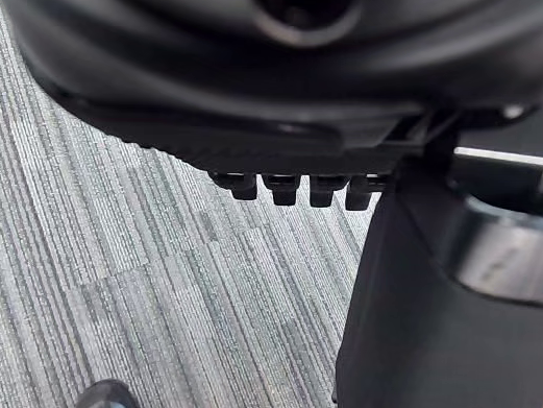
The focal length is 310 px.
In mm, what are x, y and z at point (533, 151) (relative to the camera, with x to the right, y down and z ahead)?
(42, -8, 46)

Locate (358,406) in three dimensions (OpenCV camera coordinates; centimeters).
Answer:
(1.9, 4.4, 6.2)

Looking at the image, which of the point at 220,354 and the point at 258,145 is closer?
the point at 258,145

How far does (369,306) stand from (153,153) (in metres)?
0.497

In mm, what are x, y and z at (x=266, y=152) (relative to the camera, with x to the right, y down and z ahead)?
(-1, -11, 66)

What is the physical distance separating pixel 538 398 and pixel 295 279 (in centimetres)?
45.2

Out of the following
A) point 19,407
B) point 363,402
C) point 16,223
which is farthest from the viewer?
point 16,223

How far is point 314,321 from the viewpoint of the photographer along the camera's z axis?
0.472 meters

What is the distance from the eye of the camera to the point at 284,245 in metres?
0.502

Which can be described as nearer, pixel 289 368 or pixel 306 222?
pixel 289 368

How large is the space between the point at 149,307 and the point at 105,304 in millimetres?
54

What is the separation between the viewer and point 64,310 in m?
0.423

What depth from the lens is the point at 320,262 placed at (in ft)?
1.658

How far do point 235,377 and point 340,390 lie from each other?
414mm

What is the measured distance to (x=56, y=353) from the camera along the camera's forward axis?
408mm

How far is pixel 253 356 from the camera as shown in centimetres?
44.2

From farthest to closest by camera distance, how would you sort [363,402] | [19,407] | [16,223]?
[16,223] > [19,407] > [363,402]

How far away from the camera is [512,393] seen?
45 millimetres

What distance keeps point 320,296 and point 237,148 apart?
18.13 inches

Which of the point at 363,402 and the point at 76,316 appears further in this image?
the point at 76,316

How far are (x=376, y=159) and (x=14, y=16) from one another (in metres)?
0.064

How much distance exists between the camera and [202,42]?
0.047 m

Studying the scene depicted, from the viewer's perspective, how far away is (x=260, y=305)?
0.466 metres
